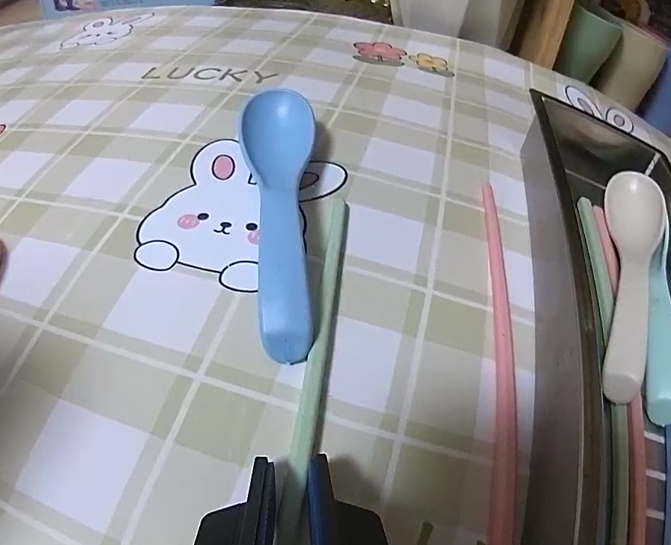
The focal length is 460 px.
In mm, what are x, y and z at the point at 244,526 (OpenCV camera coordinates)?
(-17, 48, 78)

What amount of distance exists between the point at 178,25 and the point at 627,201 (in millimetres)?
377

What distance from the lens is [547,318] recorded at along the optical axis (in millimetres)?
154

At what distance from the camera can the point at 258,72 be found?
29.1 centimetres

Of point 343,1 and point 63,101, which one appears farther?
point 343,1

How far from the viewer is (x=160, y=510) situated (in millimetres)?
109

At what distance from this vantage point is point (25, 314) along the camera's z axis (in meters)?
0.146

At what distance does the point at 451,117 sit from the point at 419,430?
0.210 meters

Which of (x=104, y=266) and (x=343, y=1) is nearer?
(x=104, y=266)

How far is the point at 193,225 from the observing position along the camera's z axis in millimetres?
184

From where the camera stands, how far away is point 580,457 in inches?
3.71

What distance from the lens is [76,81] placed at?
281 millimetres

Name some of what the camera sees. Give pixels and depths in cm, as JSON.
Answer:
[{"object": "green chopstick", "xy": [320, 333], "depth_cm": 15.4}, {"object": "metal tray", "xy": [559, 348], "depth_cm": 13.4}]

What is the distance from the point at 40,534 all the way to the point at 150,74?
0.951 feet

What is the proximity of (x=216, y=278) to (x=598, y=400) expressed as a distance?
5.19 inches

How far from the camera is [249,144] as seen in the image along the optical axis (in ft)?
0.677

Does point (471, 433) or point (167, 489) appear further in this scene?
point (471, 433)

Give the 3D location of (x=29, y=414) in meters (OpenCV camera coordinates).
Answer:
(-0.099, 0.042, 0.121)
